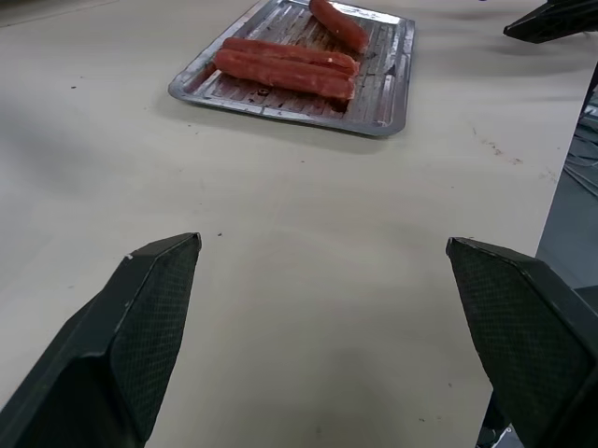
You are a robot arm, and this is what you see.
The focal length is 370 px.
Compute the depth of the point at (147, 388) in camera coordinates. About 6.7 centimetres
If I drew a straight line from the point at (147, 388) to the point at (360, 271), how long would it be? About 9.4 centimetres
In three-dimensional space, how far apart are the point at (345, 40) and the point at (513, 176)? About 16.8 centimetres
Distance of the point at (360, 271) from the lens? About 14.5 centimetres
